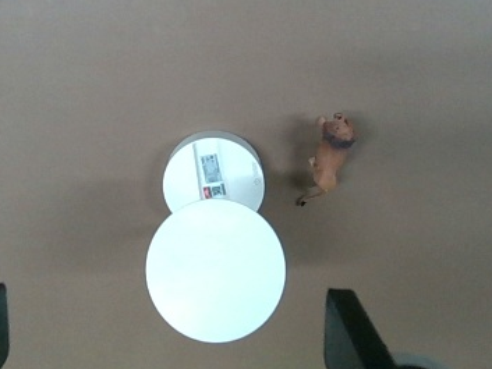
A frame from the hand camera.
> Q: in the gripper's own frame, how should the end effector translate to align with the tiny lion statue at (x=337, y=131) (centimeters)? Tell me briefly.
Jog 15.3 cm right and 1.0 cm up.
